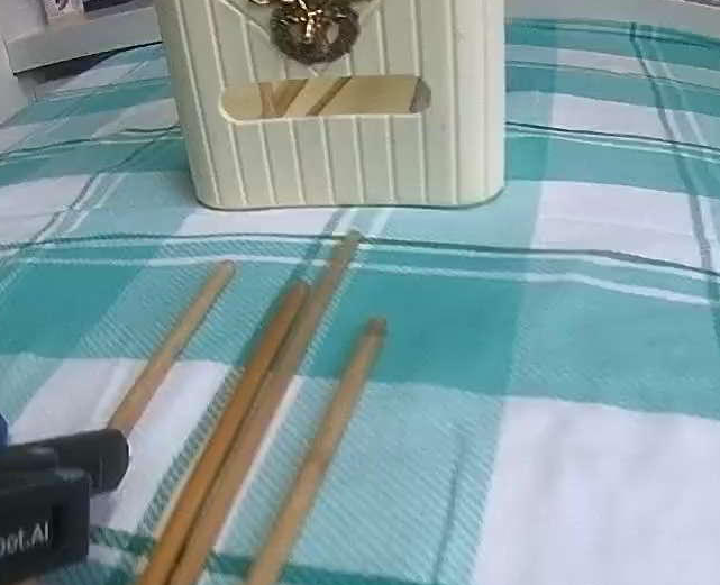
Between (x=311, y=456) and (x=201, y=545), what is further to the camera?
(x=311, y=456)

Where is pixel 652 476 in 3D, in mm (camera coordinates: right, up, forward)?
(84, -49, 180)

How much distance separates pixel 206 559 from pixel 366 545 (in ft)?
0.14

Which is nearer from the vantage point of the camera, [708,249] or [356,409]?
[356,409]

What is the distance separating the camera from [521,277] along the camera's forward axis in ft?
0.89

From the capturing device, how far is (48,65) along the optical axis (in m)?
0.84

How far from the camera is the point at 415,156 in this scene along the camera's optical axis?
0.32 metres

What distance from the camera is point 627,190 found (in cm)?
33.9

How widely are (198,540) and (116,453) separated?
42 millimetres

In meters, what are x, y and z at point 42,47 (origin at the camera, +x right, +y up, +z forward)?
(-0.411, 0.357, 0.825)

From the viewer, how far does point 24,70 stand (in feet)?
2.78

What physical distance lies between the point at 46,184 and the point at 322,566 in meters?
0.36

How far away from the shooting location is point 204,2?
0.29 m

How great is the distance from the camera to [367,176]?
1.070 feet

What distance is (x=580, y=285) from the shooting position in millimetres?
263

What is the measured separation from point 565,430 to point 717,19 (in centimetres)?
63.8

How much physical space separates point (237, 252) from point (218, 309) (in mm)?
46

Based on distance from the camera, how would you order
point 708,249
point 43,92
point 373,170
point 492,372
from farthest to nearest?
point 43,92 > point 373,170 > point 708,249 > point 492,372

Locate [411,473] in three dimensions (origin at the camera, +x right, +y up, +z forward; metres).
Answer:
(0.014, -0.050, 0.187)

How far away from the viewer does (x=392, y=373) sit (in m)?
0.23

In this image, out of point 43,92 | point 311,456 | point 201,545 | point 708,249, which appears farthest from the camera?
point 43,92

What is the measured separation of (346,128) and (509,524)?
0.669 feet
